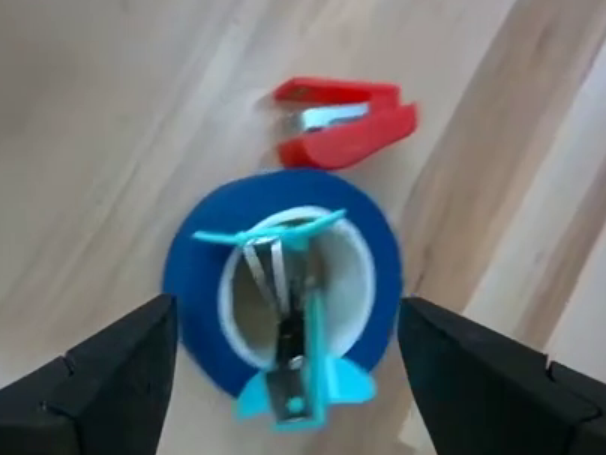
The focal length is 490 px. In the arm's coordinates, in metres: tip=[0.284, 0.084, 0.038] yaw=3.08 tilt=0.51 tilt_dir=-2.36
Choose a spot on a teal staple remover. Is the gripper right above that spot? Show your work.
Teal staple remover: pixel (288, 337)
Where the gripper would land: (255, 317)
Error right in the image ≈ 0.004 m
Error up in the image ≈ -0.004 m
Image right, in the arm's axes = (cos(yaw), sin(yaw)) = (cos(3.08), sin(3.08)) = (-0.998, 0.062)
Image up, in the arm's axes = (-sin(yaw), cos(yaw)) = (-0.062, -0.998)
Move = error right * image right + error up * image up = 0.004 * (-0.998, 0.062) + (-0.004) * (-0.062, -0.998) = (-0.004, 0.004) m
Goal = tip + move = (0.284, 0.084) + (-0.004, 0.004) = (0.280, 0.088) m
Length of the move = sqrt((-0.004)^2 + 0.004^2) = 0.006 m
Lined up (within 0.02 m)? 0.006 < 0.02, so yes
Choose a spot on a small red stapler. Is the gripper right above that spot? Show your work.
Small red stapler: pixel (341, 119)
Where the gripper would land: (255, 317)
Error right in the image ≈ 0.029 m
Error up in the image ≈ 0.058 m
Image right, in the arm's axes = (cos(yaw), sin(yaw)) = (cos(3.08), sin(3.08)) = (-0.998, 0.062)
Image up, in the arm's axes = (-sin(yaw), cos(yaw)) = (-0.062, -0.998)
Move = error right * image right + error up * image up = 0.029 * (-0.998, 0.062) + 0.058 * (-0.062, -0.998) = (-0.033, -0.056) m
Goal = tip + move = (0.284, 0.084) + (-0.033, -0.056) = (0.251, 0.028) m
Length of the move = sqrt((-0.033)^2 + (-0.056)^2) = 0.065 m
Lined up (within 0.02 m)? 0.065 >= 0.02, so no
